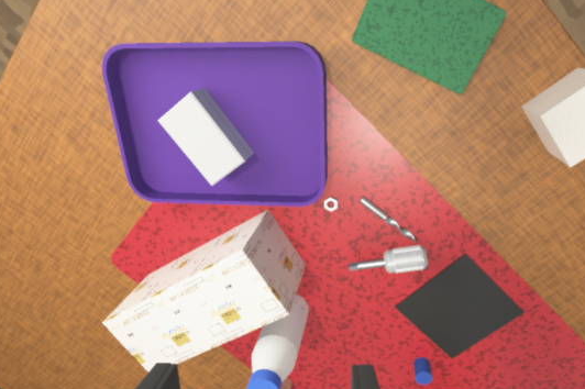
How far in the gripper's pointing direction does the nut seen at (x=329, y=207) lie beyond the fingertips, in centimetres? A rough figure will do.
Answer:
30 centimetres
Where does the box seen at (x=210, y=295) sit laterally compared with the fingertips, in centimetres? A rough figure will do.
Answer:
left: 9 centimetres
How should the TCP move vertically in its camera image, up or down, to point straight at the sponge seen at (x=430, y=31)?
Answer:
up
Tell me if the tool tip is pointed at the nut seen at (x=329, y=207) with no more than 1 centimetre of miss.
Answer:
no
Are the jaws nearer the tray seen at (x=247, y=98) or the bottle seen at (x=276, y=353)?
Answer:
the bottle
